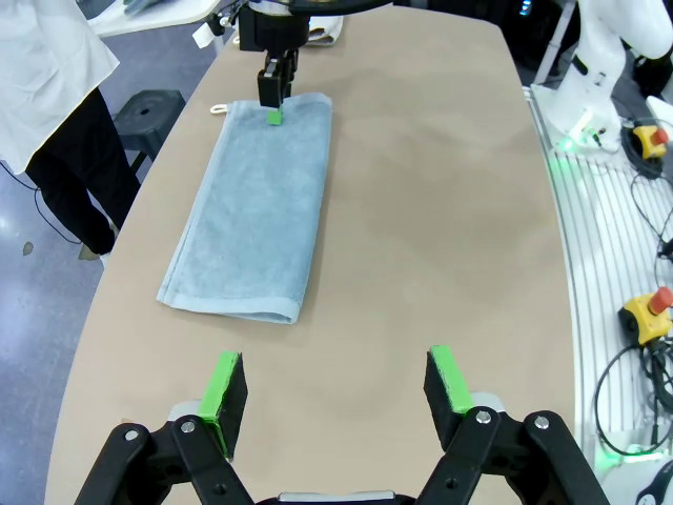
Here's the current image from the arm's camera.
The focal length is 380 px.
For this image, determine the depth of the spot at (100, 341). Measure in cm. Answer in JSON.
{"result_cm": 39.4}
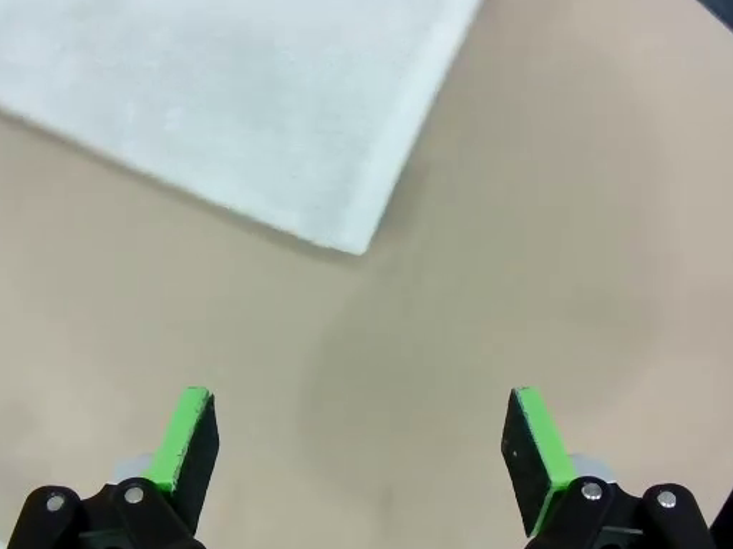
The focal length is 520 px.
For this image, determine the depth of the spot at (322, 165). Measure in cm. Answer in JSON.
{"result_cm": 28.1}
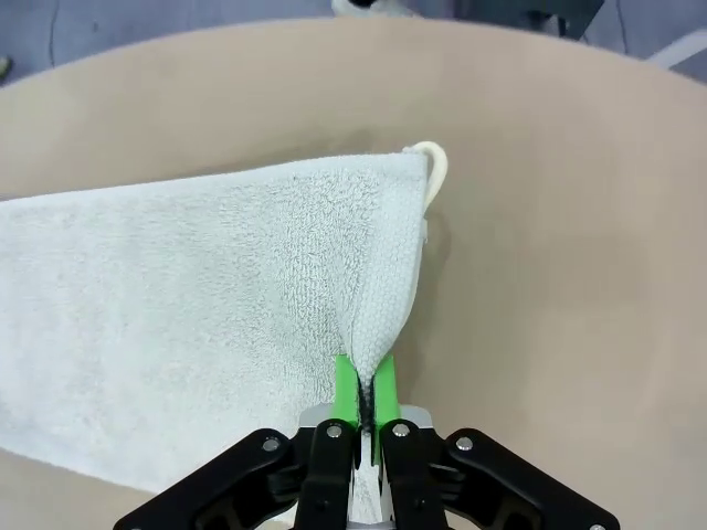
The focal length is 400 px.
For this image, determine the depth of the spot at (335, 46). Measure in cm. Answer in JSON.
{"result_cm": 19.5}
